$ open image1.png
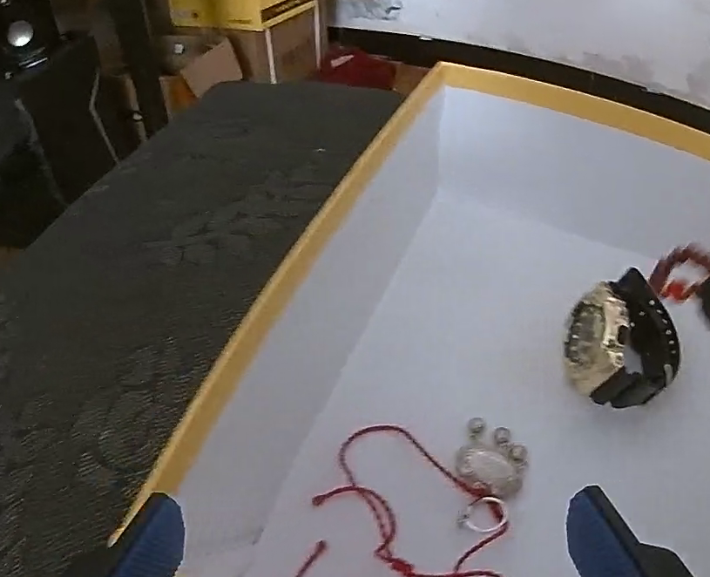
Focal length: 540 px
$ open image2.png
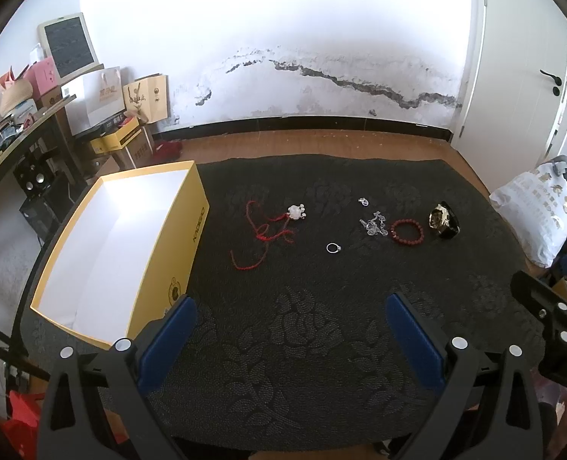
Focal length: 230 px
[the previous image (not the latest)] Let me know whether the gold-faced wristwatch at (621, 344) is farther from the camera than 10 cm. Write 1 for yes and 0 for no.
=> 1
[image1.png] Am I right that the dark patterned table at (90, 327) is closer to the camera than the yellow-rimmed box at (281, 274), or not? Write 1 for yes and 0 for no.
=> 0
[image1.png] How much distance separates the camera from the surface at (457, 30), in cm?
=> Roughly 147.1 cm.
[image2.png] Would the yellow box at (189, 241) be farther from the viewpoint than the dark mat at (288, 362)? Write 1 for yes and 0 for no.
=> 1
